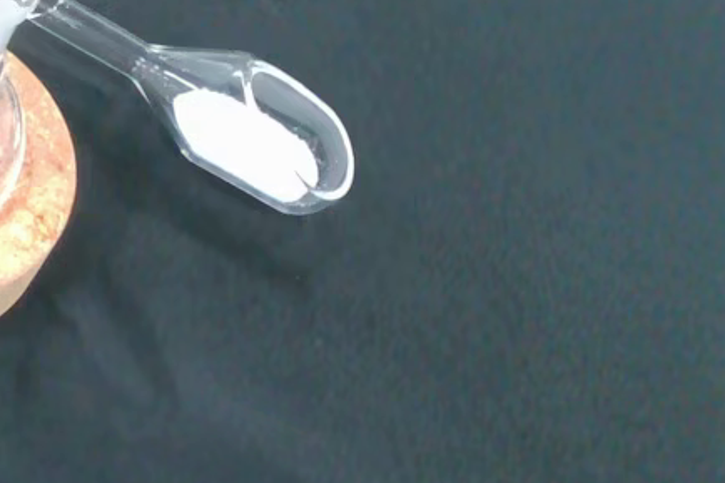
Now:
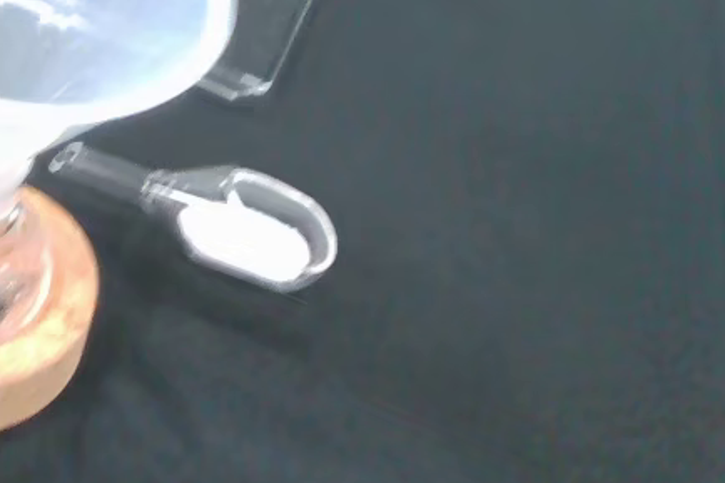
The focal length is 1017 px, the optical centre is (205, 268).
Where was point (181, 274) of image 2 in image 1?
[166, 174]
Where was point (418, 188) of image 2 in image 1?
[443, 109]
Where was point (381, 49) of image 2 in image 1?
out of view
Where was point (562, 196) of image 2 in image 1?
[592, 142]
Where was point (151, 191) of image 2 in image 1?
[145, 68]
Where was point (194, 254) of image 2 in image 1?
[186, 152]
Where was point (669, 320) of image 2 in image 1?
[686, 300]
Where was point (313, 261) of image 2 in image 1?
[324, 183]
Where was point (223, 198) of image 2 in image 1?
[233, 92]
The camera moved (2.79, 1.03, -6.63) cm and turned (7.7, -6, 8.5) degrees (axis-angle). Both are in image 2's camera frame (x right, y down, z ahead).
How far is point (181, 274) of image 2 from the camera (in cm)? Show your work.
In image 1: (166, 174)
Lens distortion: small
With the camera's turn undone = (166, 174) rotated by (-7.7, 6, -8.5) degrees = (269, 309)
Disparity in x = 269 - 181 = 88 px
Pixels from centre = 269 - 205 = 64 px
Depth = (focal length * move right - pixels from centre * move ahead) / disparity = (1017 * 2.79 - 64 * (-6.63)) / 88 = (2837.43 - (-424.32)) / 88 = 3261.75 / 88 = 37.1 cm
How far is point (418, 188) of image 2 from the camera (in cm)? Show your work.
In image 1: (443, 109)
Lens distortion: small
With the camera's turn undone = (443, 109) rotated by (-7.7, 6, -8.5) degrees = (537, 202)
Disparity in x = 537 - 418 = 119 px
Pixels from centre = 537 - 205 = 332 px
Depth = (focal length * move right - pixels from centre * move ahead) / disparity = (1017 * 2.79 - 332 * (-6.63)) / 119 = (2837.43 - (-2201.16)) / 119 = 5038.59 / 119 = 42.3 cm
